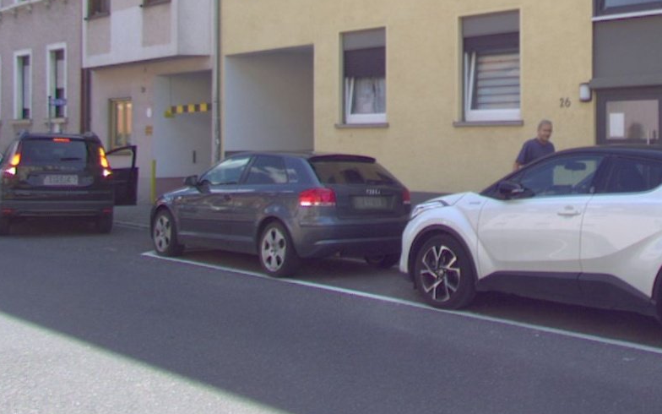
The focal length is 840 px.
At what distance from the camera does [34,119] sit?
25.5 metres

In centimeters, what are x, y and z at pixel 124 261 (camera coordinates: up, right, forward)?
(-64, -260, 1167)

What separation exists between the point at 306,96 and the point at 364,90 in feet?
14.6

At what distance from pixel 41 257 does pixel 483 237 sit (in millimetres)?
6883

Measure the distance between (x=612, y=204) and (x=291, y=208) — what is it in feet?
13.3

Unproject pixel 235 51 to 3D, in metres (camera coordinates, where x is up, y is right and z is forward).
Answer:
(3.07, -1.89, 17.44)

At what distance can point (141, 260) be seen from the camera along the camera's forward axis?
11739mm

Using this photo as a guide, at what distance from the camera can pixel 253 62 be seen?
1827 centimetres

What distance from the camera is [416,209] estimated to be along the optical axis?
8249 millimetres

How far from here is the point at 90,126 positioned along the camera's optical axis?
2262 cm

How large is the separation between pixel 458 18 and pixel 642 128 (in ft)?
10.7

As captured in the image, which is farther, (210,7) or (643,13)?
(210,7)

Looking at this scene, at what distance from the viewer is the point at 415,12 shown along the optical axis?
44.0 feet

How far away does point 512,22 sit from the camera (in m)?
12.0

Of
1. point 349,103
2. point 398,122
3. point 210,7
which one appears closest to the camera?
point 398,122

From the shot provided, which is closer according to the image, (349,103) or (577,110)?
(577,110)

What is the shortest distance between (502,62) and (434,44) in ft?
3.79

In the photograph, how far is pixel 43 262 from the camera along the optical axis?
11343 millimetres

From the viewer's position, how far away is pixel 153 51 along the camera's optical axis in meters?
19.0

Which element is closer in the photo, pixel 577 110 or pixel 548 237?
pixel 548 237

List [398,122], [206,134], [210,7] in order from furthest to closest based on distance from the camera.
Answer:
[206,134] → [210,7] → [398,122]

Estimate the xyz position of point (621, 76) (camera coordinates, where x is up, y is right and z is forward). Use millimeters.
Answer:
(1647, 3807, 10585)

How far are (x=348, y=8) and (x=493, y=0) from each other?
3323 mm
